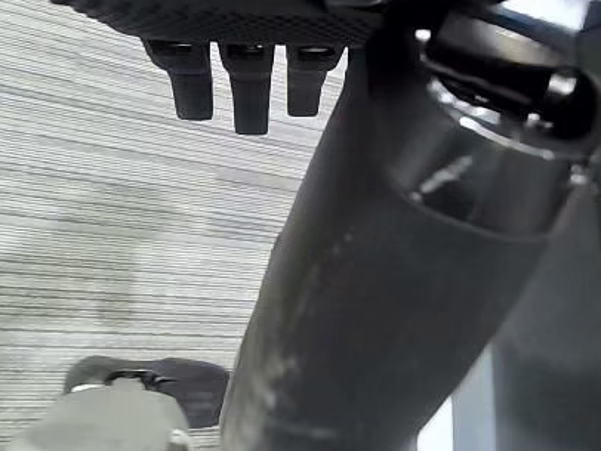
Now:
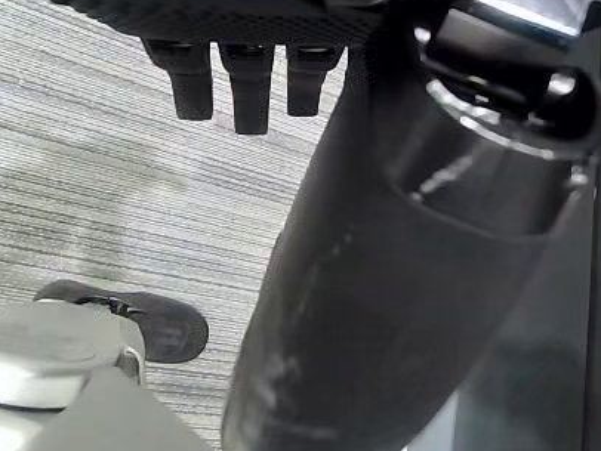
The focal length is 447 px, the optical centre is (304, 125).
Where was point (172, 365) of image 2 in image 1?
[208, 428]
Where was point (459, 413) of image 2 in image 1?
[500, 432]
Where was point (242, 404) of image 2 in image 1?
on the gripper
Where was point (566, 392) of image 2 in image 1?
out of view
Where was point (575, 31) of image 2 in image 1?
on the gripper
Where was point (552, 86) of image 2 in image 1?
on the gripper
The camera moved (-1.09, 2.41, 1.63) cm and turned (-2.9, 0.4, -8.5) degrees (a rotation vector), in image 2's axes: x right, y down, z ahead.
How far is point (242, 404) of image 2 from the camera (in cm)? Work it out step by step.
Same point in image 1: it moves with the camera, so can't triangulate
Depth ~ 11.9 cm
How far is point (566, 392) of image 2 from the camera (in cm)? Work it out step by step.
Same point in image 1: out of view, so can't triangulate
Depth ~ 60.4 cm
